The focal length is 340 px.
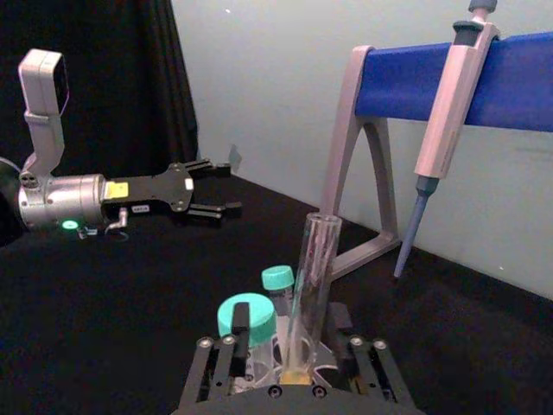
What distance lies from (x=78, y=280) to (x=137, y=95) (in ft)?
2.08

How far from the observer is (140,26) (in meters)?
0.90

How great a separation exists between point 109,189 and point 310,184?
390mm

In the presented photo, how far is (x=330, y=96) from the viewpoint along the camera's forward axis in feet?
1.85

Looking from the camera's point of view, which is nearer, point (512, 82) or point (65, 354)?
point (512, 82)

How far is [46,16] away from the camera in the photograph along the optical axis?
2.546ft

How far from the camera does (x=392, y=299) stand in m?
0.39

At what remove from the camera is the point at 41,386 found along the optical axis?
0.30m

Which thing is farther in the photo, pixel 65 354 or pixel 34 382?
pixel 65 354

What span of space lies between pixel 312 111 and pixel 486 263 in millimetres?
364

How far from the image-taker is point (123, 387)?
29.9 centimetres

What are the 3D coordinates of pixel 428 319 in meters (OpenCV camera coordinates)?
(0.163, 0.119, 0.359)

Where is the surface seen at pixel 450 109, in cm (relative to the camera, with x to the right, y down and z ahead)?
(13.7, -7.7, 26.3)

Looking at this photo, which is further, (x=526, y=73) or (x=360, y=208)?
(x=360, y=208)

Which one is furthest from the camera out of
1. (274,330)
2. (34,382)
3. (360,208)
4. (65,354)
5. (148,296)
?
(360,208)

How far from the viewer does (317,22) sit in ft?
1.76

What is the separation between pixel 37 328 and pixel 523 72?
20.65 inches

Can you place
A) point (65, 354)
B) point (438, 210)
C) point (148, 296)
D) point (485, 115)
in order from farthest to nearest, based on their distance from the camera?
point (438, 210)
point (148, 296)
point (65, 354)
point (485, 115)

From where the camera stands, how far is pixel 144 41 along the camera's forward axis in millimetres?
913

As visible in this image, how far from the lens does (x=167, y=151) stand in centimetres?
99.9

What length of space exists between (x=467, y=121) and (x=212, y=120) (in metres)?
0.73

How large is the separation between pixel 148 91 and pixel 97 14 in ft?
0.69

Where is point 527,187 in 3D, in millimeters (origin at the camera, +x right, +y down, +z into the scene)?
(278, -23, 371)
